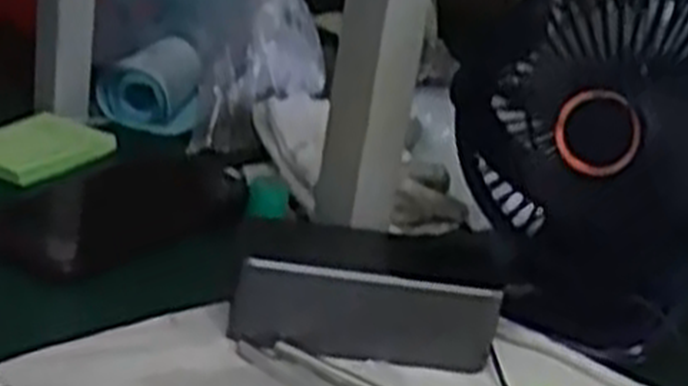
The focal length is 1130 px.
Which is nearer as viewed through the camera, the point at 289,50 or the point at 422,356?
the point at 422,356

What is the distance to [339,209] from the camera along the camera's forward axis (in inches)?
24.12

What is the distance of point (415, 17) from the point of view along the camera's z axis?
590 millimetres

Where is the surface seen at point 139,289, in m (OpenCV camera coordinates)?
(-0.109, 0.051, 0.596)

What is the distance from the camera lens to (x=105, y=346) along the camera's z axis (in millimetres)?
552

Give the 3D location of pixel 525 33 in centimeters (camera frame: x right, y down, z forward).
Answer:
(9.6, -8.5, 64.4)

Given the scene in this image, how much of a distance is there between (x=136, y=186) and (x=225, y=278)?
212 mm

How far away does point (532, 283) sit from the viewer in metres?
0.610

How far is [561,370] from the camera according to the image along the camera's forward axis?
0.592 m

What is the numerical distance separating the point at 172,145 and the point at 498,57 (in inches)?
10.75

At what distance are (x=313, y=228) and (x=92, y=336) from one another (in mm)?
131

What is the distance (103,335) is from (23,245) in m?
0.111

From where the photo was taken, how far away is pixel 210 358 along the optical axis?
1.799 feet

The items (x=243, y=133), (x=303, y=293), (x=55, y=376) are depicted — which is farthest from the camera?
(x=243, y=133)

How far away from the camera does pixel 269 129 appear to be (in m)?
0.795

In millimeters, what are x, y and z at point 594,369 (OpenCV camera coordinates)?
(125, 90, 593)

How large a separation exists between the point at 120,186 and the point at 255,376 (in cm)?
29.4

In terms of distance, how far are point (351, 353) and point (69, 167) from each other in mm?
290

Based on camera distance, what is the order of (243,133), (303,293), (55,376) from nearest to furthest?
1. (55,376)
2. (303,293)
3. (243,133)

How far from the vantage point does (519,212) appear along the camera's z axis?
0.662m

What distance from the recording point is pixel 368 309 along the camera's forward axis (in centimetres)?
58.0

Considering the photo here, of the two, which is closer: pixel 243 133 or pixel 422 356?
pixel 422 356
